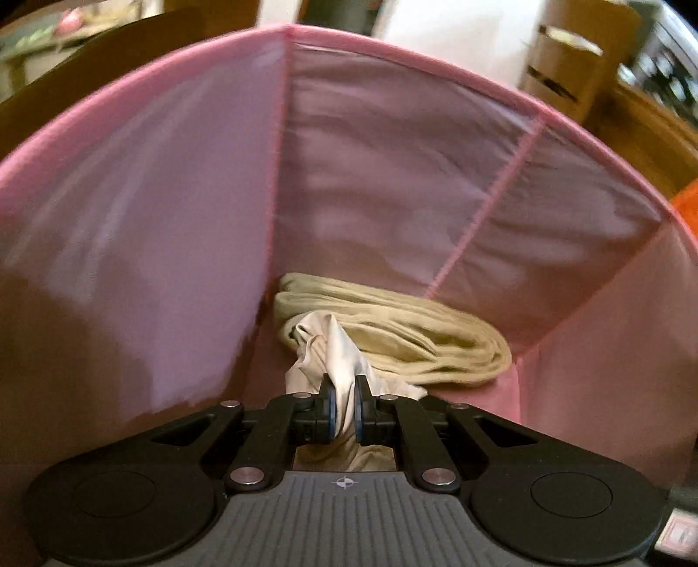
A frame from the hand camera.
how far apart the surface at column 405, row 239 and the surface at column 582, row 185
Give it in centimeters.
12.7 cm

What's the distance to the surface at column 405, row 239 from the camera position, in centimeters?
21.7 cm

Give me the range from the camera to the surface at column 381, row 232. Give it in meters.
0.215 m

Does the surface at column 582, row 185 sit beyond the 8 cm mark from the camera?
yes

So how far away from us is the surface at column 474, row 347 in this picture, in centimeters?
25.1 cm

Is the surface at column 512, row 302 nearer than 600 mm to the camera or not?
yes

